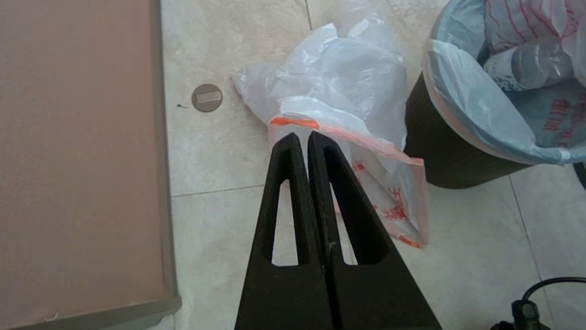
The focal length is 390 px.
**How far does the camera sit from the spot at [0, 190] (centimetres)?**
It's about 29.4 cm away.

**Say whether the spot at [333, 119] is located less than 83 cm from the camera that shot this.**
Yep

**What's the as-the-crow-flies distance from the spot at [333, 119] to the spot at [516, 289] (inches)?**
About 18.5 in apart.

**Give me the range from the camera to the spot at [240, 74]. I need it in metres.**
It's 0.722 m away.

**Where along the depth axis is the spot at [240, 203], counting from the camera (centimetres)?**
I'd estimate 67.0 cm.

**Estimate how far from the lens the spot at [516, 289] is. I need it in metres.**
The camera is 0.667 m from the spot at [516, 289].

